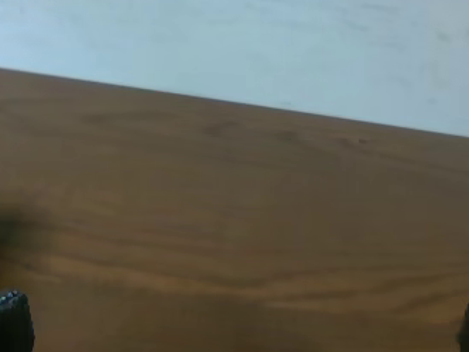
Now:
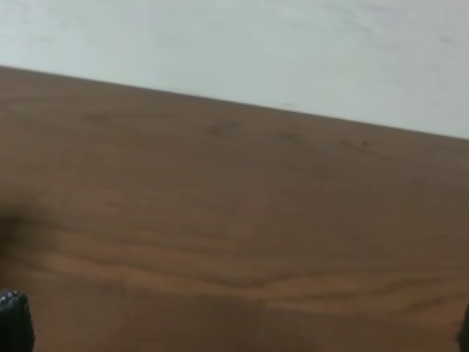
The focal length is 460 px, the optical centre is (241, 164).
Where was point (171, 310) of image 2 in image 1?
[170, 310]
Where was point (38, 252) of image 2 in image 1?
[37, 253]
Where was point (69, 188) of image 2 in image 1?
[67, 190]
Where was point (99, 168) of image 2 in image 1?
[97, 169]
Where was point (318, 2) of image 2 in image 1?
[315, 1]
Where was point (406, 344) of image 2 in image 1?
[405, 342]
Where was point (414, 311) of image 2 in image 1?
[413, 309]
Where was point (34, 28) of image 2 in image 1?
[31, 30]
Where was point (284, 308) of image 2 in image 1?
[283, 308]
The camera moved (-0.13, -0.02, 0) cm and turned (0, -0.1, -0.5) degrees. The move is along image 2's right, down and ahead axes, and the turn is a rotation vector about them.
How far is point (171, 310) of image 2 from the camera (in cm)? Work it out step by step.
Same point in image 1: (170, 310)
Lens distortion: small
With the camera's turn undone = (170, 310) rotated by (0, 0.1, 0.5) degrees = (170, 309)
Disparity in x = 170 − 171 = -1 px, too small to triangulate
Depth ≈ 30.7 cm
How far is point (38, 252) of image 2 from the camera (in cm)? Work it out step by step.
Same point in image 1: (37, 253)
Lens distortion: small
With the camera's turn undone = (37, 253) rotated by (0, 0.1, 0.5) degrees = (37, 251)
Disparity in x = 37 − 38 = -1 px, too small to triangulate
Depth ≈ 33.1 cm
